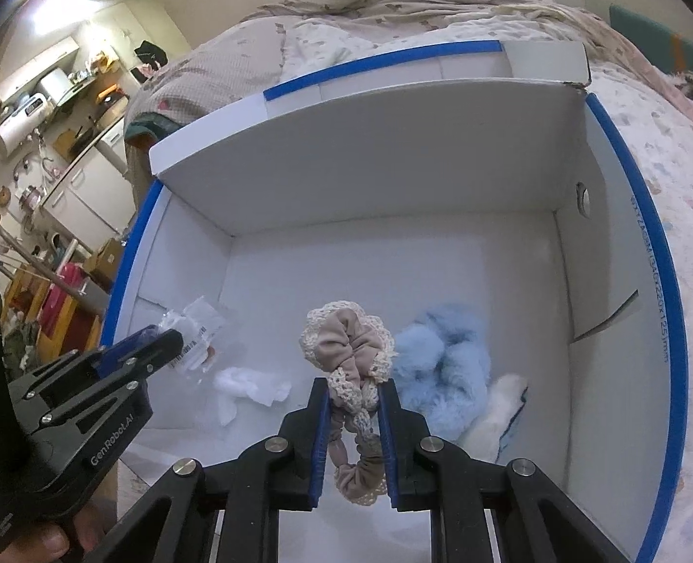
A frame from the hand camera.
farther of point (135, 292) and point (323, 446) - Point (135, 292).
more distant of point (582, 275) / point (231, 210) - Point (231, 210).
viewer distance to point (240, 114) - 13.3 inches.
